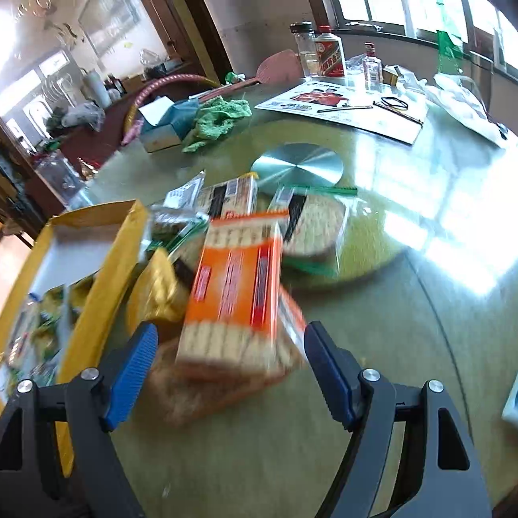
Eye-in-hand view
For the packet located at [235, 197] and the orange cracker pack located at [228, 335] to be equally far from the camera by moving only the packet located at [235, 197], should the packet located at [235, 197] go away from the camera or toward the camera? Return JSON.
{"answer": "toward the camera"}
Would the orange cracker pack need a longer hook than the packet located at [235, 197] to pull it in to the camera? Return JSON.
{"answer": "no"}
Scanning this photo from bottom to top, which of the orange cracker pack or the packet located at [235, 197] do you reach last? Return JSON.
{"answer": "the packet"}
